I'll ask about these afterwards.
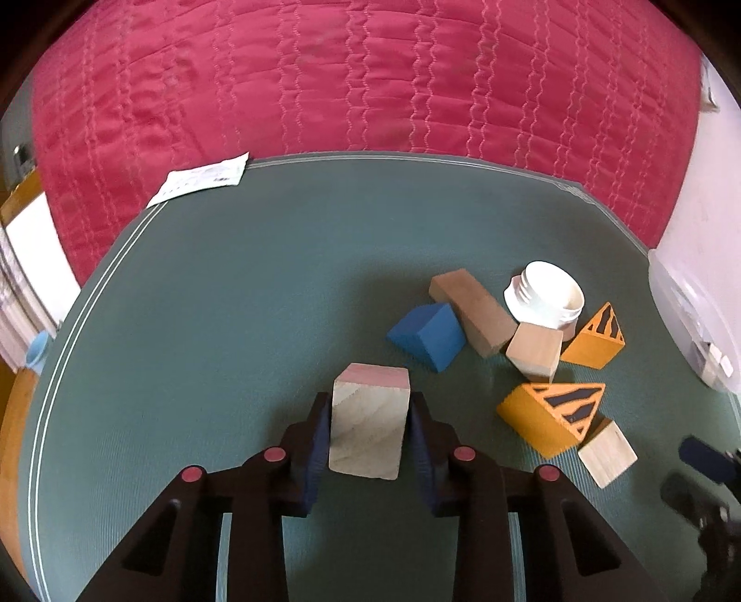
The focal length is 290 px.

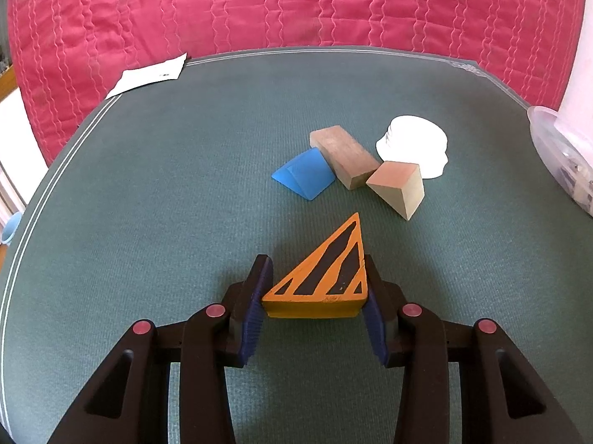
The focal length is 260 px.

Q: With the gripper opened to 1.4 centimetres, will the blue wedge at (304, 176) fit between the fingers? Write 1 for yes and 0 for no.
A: 0
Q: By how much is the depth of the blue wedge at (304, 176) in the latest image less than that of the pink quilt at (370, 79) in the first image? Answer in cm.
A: 13.4 centimetres
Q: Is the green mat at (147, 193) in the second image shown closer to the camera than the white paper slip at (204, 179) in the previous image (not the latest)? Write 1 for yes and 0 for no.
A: 1
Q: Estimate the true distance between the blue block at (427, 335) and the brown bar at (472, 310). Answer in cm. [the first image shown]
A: About 3.6 centimetres
